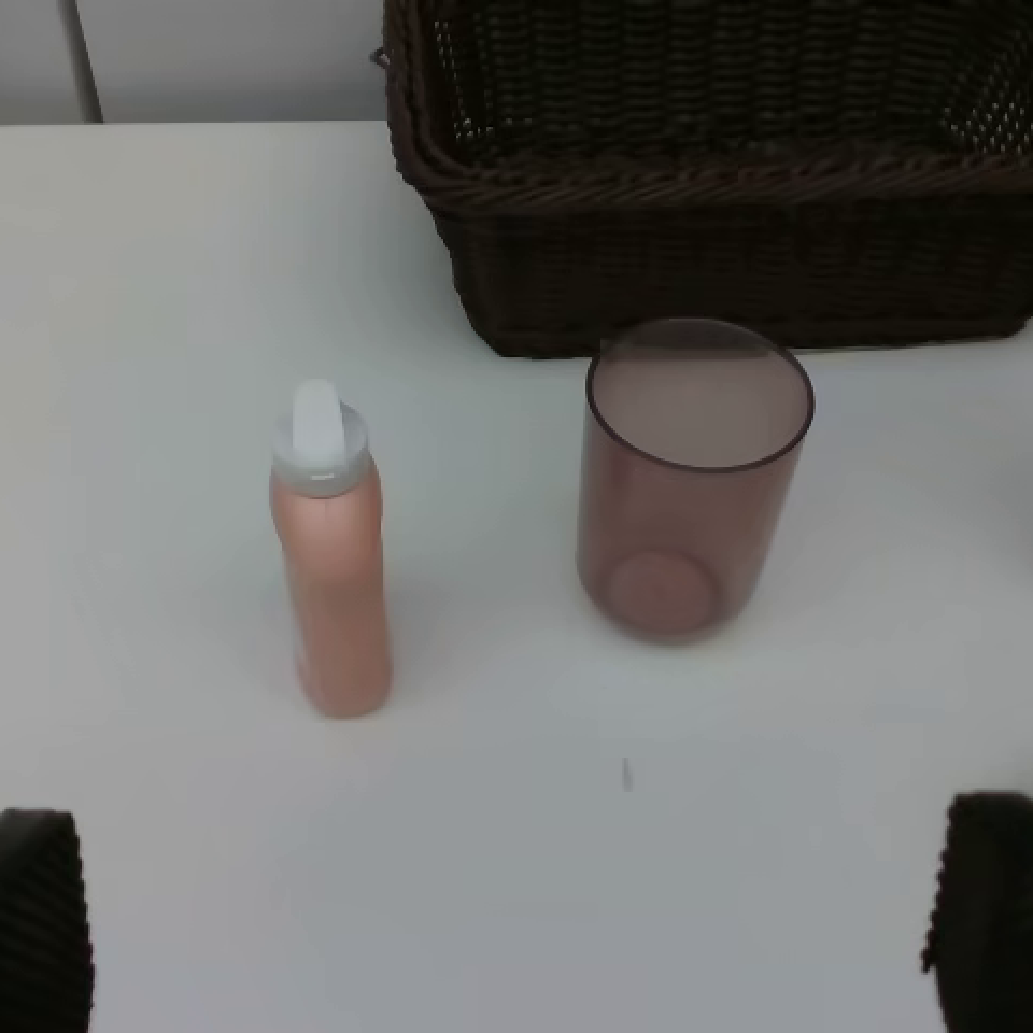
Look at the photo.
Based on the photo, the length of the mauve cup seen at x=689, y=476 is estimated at 11.0cm.
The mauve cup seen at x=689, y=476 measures 6.4cm across.
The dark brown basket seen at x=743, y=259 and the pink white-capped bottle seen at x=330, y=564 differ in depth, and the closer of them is the pink white-capped bottle.
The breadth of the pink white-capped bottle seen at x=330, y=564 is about 3.0cm.
